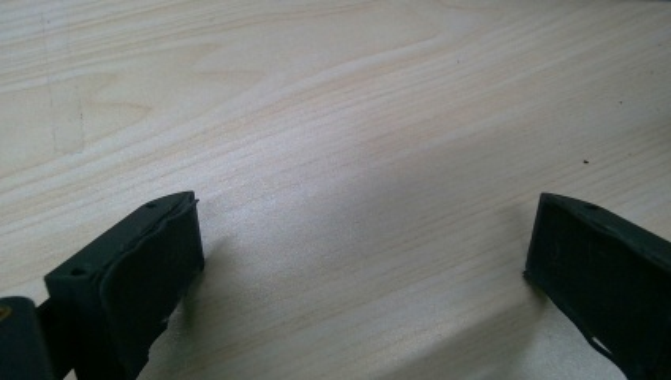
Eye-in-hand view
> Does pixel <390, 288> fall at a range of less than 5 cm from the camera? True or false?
false
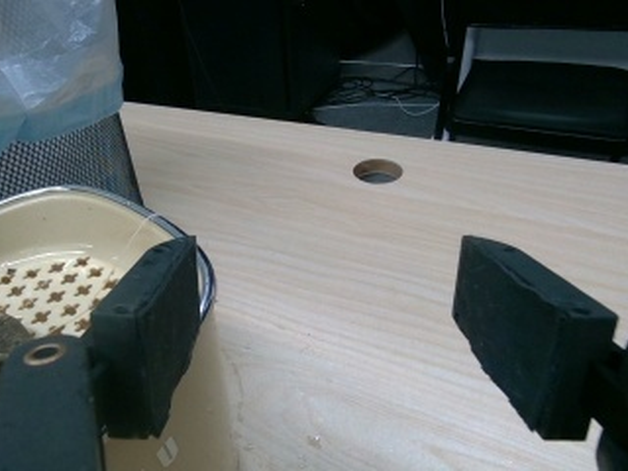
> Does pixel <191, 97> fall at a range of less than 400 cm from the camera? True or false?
true
